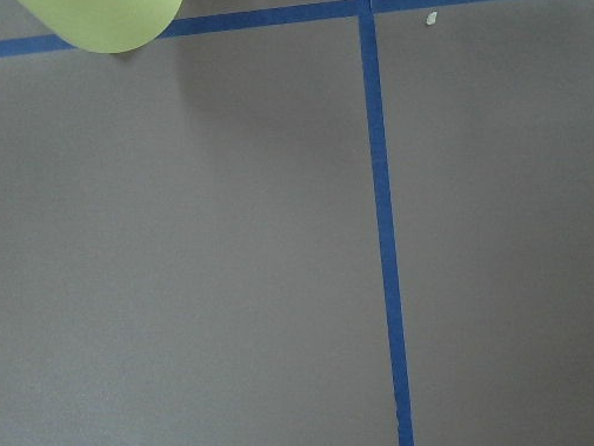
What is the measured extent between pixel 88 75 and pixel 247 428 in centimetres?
24.5

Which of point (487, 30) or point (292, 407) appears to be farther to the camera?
point (292, 407)

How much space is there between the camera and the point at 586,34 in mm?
327

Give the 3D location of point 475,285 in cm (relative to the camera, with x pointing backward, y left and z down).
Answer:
(-34.5, -11.3, 4.0)

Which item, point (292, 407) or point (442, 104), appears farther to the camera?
point (292, 407)

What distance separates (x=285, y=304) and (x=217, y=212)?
73 millimetres

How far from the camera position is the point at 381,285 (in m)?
0.346

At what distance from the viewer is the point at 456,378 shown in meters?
0.352

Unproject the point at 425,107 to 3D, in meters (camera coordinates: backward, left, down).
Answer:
(-0.334, -0.078, -0.071)

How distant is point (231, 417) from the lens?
14.09 inches

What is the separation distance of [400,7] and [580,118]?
0.424ft

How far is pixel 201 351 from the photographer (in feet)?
1.160

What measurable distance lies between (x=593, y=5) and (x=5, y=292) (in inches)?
15.95

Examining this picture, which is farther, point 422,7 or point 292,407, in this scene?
point 292,407

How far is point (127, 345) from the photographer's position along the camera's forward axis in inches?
13.95

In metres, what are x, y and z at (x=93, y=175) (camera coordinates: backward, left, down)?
(-0.343, 0.127, -0.029)

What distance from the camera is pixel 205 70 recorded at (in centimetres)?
33.5

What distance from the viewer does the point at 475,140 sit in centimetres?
33.5

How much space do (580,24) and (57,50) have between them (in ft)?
1.040

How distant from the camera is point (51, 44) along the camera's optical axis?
1.098 feet

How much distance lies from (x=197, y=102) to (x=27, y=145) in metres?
0.109
